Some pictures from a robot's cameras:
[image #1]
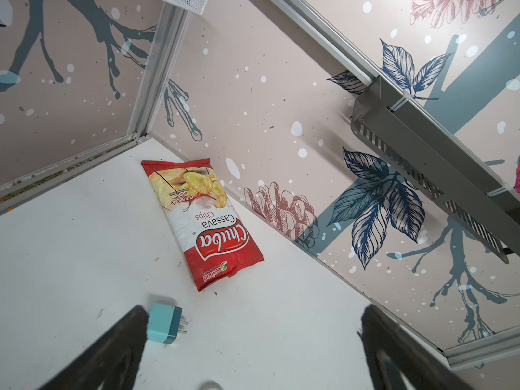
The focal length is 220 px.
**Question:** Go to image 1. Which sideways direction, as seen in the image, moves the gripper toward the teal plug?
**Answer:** Left.

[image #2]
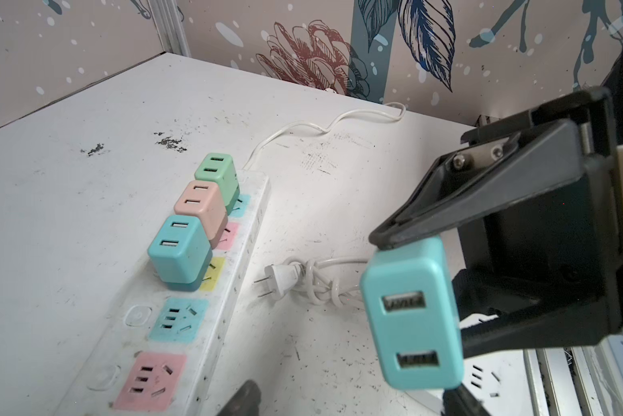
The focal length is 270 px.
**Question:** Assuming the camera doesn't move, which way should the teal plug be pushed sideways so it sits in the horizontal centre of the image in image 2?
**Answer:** Left.

